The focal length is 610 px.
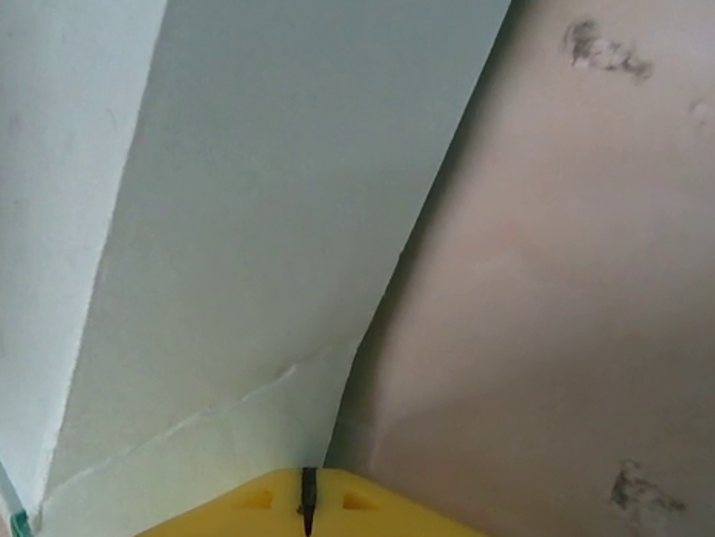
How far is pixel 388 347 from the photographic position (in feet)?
0.313

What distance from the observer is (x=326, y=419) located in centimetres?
9.5

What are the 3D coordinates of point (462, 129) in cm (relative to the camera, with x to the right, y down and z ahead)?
(1.5, -2.0, 8.8)

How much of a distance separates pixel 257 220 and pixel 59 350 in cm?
3.0

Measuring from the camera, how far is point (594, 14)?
0.077 metres

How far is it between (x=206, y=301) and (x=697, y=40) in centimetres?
6.4

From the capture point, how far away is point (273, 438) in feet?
0.291

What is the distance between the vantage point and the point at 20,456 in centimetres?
8.1

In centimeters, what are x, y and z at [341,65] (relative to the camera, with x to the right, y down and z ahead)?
(-0.2, -2.3, 7.0)

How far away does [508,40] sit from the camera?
84 millimetres

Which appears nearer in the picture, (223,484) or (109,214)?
(109,214)

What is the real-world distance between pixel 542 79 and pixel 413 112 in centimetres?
1.8

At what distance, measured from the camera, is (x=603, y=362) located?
7.6cm

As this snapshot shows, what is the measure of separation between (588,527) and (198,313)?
55 millimetres

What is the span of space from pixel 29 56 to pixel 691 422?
95mm

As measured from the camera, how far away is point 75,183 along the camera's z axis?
7.1 centimetres

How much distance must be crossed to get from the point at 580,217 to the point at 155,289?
5.3 cm

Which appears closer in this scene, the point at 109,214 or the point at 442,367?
the point at 109,214

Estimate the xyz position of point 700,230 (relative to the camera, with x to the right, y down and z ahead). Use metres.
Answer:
(0.038, -0.004, 0.070)

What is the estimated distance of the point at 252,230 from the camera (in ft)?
0.240
